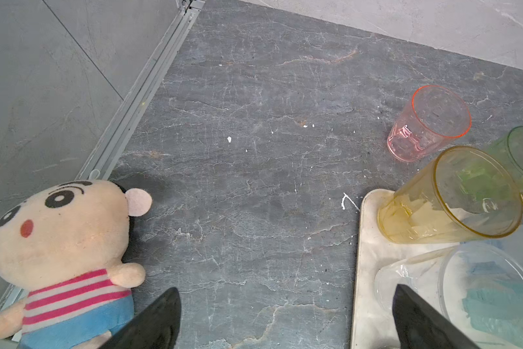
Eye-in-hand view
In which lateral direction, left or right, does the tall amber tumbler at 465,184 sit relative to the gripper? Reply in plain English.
With respect to the fingers, the tall amber tumbler at 465,184 is located on the right.
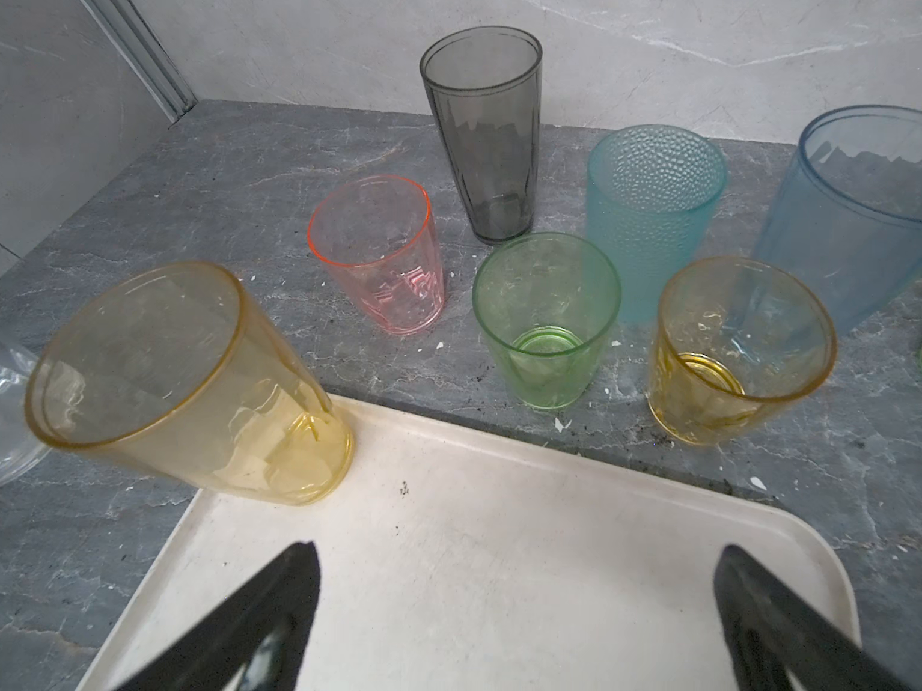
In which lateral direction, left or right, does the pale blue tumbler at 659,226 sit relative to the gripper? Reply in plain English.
With respect to the fingers, the pale blue tumbler at 659,226 is located on the right.
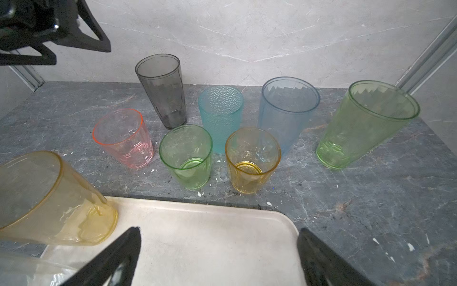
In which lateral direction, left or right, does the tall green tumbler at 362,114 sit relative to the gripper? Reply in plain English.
With respect to the fingers, the tall green tumbler at 362,114 is located on the right.
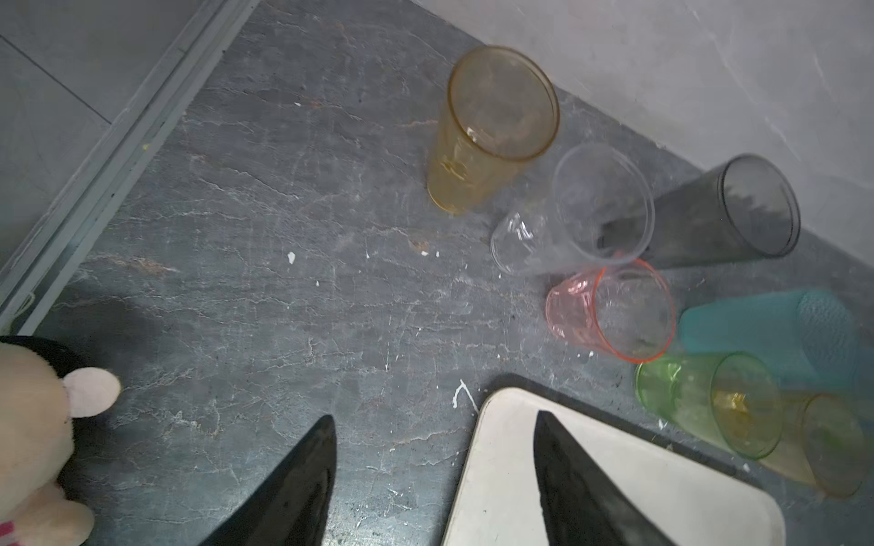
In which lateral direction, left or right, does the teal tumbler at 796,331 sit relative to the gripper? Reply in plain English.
With respect to the fingers, the teal tumbler at 796,331 is located on the right.
